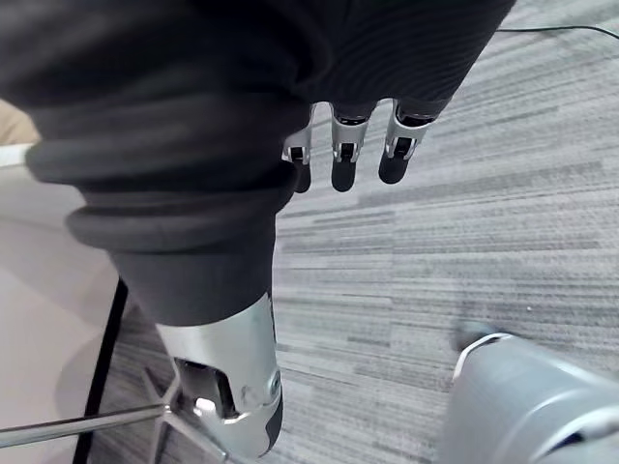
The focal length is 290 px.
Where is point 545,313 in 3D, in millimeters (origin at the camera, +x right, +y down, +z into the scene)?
(406, 119, 486)

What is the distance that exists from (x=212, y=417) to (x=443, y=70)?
0.11 meters

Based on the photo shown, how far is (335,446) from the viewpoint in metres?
0.62

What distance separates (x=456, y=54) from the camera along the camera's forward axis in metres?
0.07

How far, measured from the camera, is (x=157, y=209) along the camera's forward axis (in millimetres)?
50

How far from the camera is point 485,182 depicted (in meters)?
0.58

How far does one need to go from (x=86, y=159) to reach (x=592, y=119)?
758 millimetres

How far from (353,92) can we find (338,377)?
2.185 ft

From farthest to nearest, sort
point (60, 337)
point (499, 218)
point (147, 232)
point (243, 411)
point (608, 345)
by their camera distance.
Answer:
1. point (60, 337)
2. point (499, 218)
3. point (608, 345)
4. point (243, 411)
5. point (147, 232)

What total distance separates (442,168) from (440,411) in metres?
0.48

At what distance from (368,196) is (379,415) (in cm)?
48.0

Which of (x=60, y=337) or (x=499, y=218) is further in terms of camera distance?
(x=60, y=337)

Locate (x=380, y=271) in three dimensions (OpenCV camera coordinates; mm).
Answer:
(177, 64, 656)

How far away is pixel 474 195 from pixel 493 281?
0.574 feet

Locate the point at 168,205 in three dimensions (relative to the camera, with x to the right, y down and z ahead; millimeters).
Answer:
(-23, -6, 50)

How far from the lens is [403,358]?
0.59 meters

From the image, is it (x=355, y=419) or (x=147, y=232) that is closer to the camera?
(x=147, y=232)

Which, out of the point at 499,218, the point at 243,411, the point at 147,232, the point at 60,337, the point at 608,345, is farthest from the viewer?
the point at 60,337

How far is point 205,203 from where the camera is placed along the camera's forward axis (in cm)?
5.1

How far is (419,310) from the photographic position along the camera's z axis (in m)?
0.59

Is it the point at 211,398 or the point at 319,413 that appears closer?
the point at 211,398

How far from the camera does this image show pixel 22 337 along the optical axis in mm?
944

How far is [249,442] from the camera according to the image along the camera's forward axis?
0.08m
